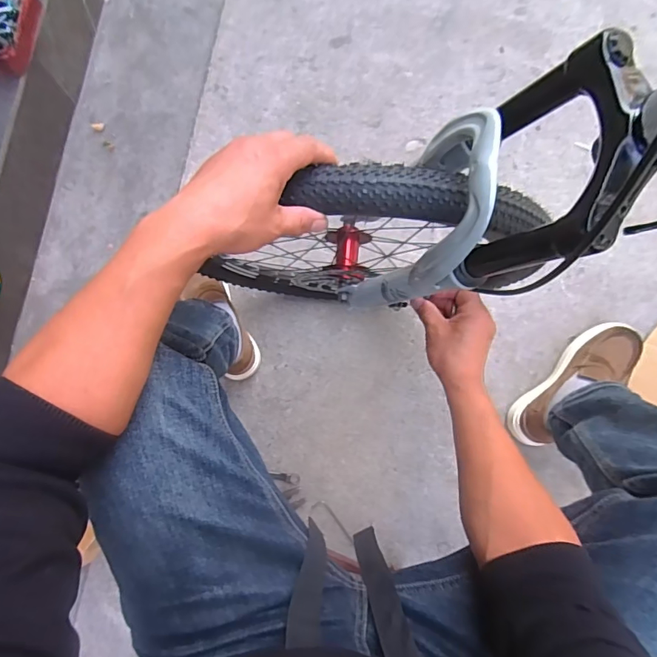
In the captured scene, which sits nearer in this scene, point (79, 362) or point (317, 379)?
point (79, 362)

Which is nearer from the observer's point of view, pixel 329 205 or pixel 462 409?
pixel 329 205

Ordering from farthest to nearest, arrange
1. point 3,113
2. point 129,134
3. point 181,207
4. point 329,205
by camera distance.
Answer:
point 129,134
point 3,113
point 329,205
point 181,207

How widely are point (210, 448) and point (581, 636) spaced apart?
318mm

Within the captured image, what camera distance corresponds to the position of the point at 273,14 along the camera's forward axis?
98.0 cm

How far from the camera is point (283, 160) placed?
369 millimetres

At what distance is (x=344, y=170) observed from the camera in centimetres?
42.1

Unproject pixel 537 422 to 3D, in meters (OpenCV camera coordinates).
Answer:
(0.351, 0.166, 0.811)

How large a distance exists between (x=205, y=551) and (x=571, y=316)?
0.81 metres

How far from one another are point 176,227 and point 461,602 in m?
0.45

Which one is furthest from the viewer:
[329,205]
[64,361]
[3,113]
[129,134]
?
[129,134]

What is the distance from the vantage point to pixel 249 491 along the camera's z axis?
426 millimetres

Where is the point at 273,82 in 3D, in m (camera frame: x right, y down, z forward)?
(-0.119, -0.493, 0.952)

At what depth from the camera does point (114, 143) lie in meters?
0.93

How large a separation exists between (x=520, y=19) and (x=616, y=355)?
2.303 ft

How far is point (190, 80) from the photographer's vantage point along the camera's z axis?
3.115 ft

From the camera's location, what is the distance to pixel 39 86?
32.15 inches

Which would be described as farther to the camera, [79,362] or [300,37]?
[300,37]

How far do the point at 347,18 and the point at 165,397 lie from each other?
0.93 metres

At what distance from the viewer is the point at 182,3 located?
972 mm

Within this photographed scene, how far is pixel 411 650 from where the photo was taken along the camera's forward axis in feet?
1.28

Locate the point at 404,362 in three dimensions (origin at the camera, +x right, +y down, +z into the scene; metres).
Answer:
(0.143, 0.072, 0.909)

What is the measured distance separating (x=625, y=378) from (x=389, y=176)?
2.226 feet
